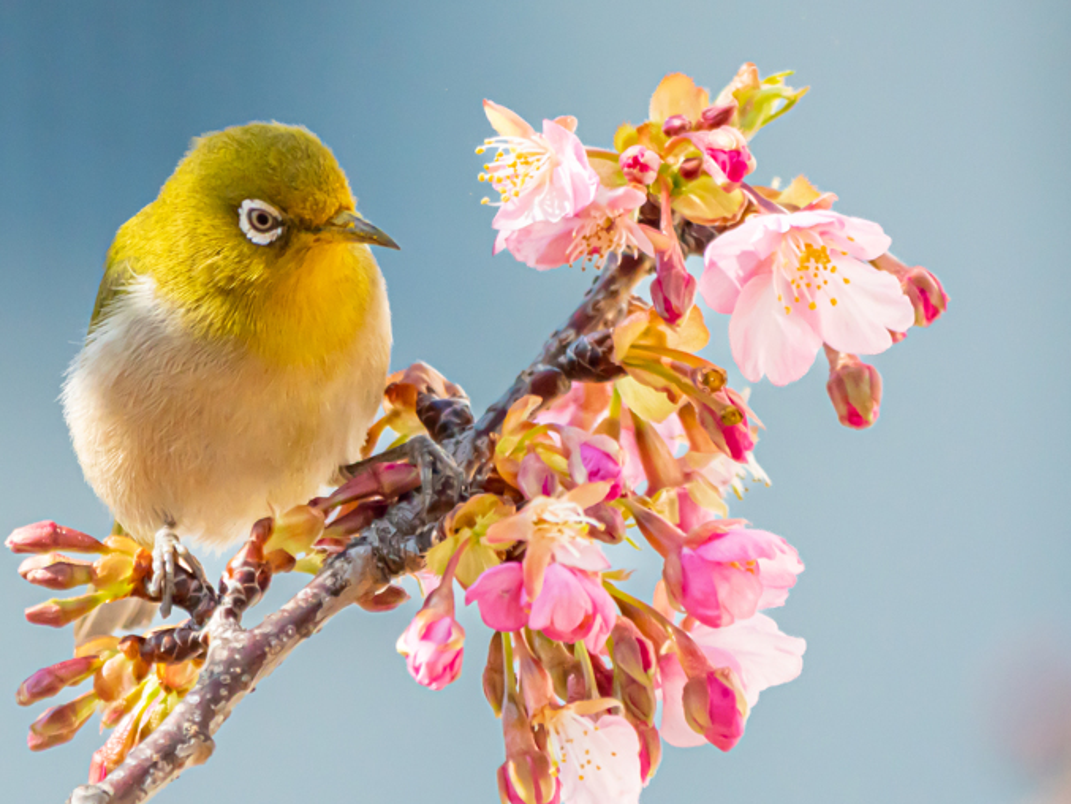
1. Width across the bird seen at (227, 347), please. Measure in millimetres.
51 mm
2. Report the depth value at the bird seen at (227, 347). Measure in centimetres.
26.3 cm
